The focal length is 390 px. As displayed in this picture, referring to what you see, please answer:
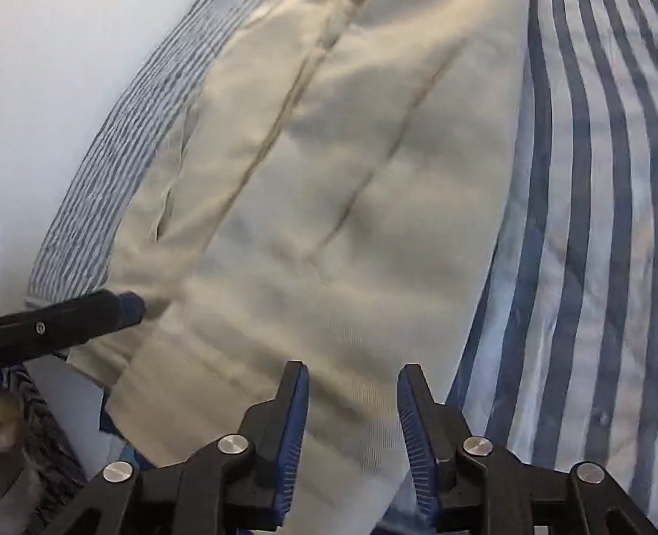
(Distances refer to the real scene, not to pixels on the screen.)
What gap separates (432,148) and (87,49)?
0.651 metres

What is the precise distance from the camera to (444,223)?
15.4cm

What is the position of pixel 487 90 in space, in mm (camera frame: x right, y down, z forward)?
(81, -92, 171)

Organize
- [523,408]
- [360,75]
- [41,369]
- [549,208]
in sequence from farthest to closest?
[41,369] → [360,75] → [549,208] → [523,408]

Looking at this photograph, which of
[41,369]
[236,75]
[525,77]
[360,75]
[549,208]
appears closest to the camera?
[549,208]

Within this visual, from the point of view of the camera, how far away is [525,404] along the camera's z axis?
0.405 feet

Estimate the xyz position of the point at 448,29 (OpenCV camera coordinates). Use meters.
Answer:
(0.077, -0.156, 0.206)

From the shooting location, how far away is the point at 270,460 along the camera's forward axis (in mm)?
74

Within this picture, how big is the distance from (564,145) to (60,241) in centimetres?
52.0

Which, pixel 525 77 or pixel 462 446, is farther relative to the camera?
pixel 525 77

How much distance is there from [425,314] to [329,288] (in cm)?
4.3

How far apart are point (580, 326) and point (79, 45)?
2.466ft

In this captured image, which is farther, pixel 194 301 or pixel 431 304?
pixel 194 301

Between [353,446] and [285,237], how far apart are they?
0.101 meters

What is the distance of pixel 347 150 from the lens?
0.193 meters

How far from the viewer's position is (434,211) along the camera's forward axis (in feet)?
0.518

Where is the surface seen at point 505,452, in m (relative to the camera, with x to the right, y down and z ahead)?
(0.039, 0.041, 0.071)

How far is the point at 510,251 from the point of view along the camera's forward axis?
0.483ft

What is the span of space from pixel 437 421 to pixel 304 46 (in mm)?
283

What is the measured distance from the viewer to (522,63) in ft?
0.555

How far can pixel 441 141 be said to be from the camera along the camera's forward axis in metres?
0.170

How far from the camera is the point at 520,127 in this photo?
16.4 centimetres

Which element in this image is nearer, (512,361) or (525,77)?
(512,361)
